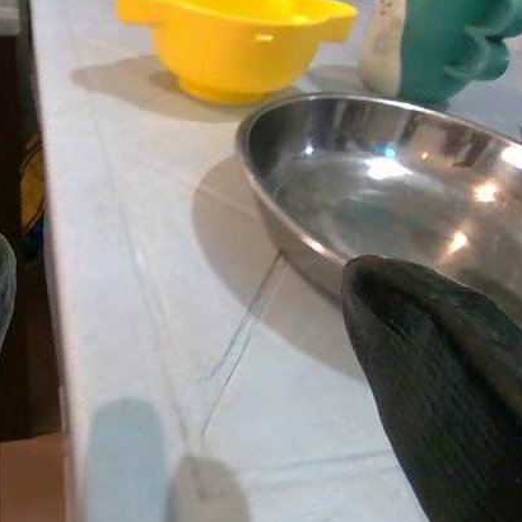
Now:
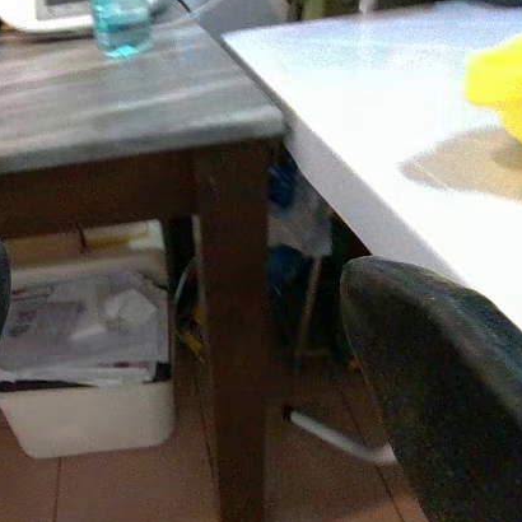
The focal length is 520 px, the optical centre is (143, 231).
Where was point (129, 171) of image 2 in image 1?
out of view
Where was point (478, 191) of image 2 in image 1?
[116, 96]
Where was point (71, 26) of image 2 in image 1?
out of view
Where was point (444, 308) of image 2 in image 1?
on the gripper
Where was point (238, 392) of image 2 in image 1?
out of view
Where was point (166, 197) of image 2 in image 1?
out of view
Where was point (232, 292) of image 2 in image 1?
out of view
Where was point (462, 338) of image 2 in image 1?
on the gripper
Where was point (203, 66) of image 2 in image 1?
out of view
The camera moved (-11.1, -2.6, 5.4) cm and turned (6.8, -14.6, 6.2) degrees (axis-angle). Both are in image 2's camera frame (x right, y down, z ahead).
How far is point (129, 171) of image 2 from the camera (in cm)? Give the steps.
In image 1: out of view, so can't triangulate
Depth ≈ 40.5 cm
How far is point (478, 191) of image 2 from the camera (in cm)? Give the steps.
In image 1: (116, 96)
Lens distortion: small
With the camera's turn undone = (116, 96) rotated by (-6.8, 14.6, -6.2) degrees = (238, 155)
Disparity in x = 238 − 478 = -240 px
Pixels from centre = 238 − 143 = 95 px
Depth = (focal length × move right − pixels from centre × move ahead) / disparity = (520 × (-11.1) − 95 × 5.4) / (-240) = (-5772 − 513) / (-240) = -6285 / (-240) = 26.2 cm
